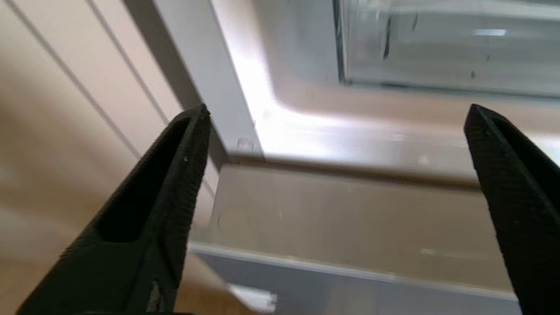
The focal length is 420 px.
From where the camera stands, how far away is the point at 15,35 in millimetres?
237

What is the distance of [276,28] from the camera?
0.655ft

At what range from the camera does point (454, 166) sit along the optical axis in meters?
0.24

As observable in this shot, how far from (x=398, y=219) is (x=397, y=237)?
0.036 feet

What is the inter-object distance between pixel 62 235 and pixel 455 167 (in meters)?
0.56

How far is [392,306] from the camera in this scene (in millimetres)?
273

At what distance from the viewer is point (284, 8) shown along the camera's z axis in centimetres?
19.3

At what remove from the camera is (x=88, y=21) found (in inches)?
8.77

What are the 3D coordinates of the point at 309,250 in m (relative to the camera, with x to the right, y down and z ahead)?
(0.017, 0.053, 0.246)

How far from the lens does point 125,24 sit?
0.22m

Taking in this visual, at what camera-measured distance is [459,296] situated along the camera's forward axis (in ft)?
0.76

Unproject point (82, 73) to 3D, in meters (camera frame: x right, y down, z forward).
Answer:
(-0.122, -0.052, 0.261)

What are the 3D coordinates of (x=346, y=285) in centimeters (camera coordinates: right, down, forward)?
(4.0, 7.7, 25.5)

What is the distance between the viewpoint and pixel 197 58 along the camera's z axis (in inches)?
8.10

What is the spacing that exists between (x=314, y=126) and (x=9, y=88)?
0.21m

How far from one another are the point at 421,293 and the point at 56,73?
10.13 inches
